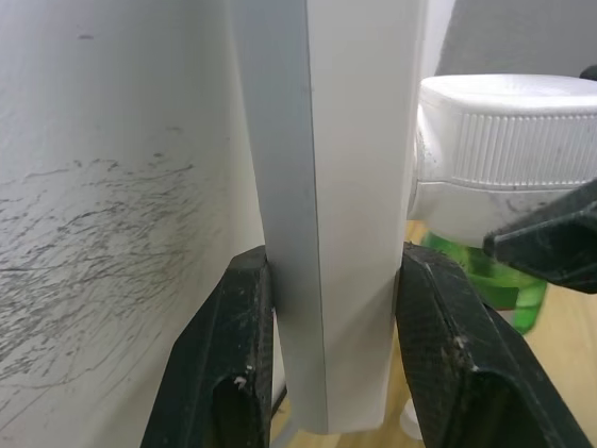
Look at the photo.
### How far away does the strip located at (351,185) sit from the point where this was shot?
That's 7.3 centimetres.

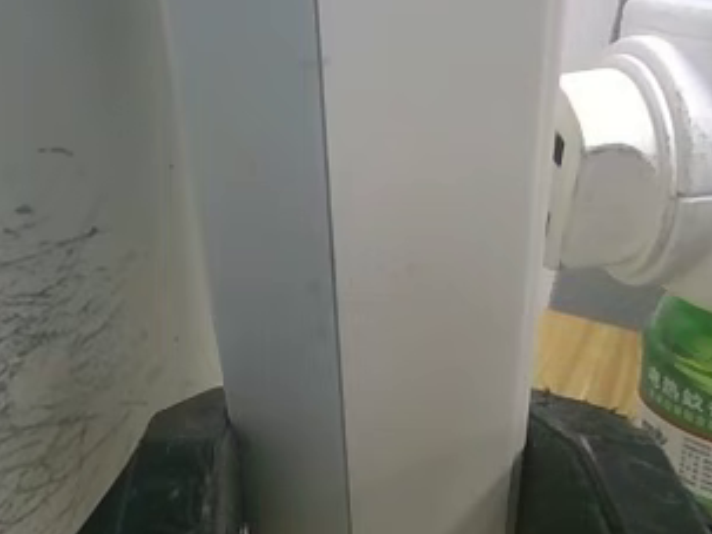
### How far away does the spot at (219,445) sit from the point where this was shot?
That's 8.0 centimetres.

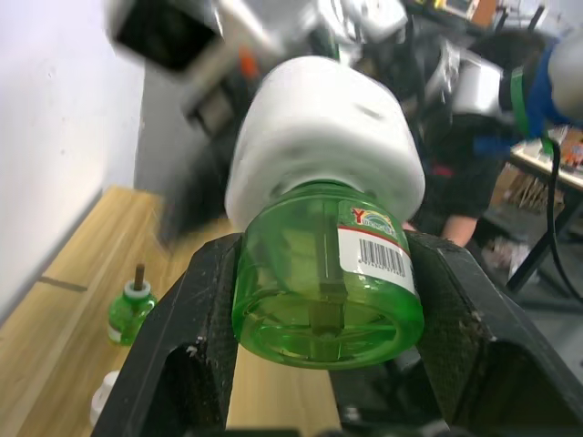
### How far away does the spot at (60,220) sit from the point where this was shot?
That's 38.5 centimetres.

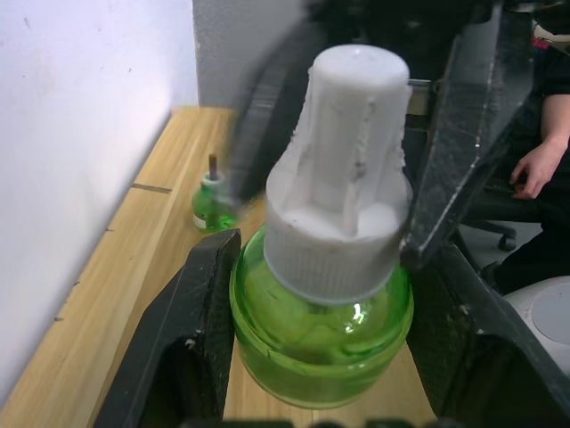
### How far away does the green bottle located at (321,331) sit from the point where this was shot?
That's 6.5 centimetres.

